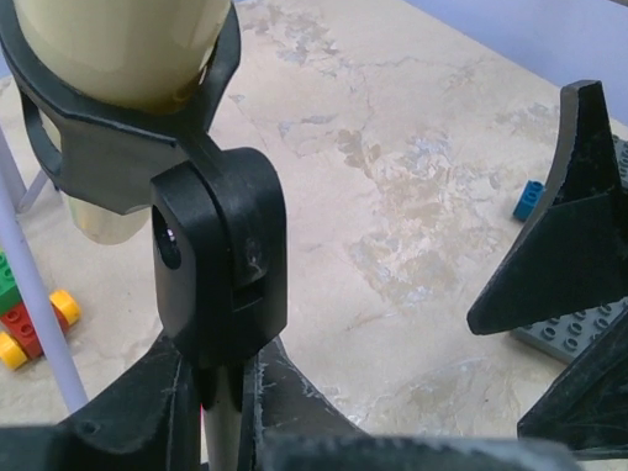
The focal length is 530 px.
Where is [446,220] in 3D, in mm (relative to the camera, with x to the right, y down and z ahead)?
(118, -14, 499)

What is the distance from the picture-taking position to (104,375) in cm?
35.8

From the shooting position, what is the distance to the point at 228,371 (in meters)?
0.097

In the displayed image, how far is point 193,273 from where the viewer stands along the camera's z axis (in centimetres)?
8.4

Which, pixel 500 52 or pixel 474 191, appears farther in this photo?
pixel 500 52

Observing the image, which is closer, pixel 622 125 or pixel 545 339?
pixel 545 339

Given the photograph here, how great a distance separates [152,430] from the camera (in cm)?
6.9

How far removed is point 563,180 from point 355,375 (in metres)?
0.206

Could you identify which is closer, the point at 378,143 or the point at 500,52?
the point at 378,143

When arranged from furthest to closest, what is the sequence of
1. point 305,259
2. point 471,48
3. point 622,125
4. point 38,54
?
point 471,48 > point 622,125 > point 305,259 > point 38,54

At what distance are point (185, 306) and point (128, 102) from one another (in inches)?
1.39

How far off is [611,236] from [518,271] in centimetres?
4.1

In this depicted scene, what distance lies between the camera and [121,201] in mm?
110

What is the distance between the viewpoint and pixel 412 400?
0.382 meters

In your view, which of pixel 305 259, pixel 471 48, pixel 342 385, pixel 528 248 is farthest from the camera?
pixel 471 48

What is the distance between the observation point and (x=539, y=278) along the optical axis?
254 mm

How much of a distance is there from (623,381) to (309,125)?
1.448ft

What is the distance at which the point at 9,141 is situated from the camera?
49.4cm

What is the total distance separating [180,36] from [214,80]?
18mm

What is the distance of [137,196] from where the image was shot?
10.6cm

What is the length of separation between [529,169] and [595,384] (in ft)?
1.412

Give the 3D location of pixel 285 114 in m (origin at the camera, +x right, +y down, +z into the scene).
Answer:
(-0.032, -0.131, 0.572)

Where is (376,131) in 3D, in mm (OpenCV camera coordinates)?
(65, -110, 571)
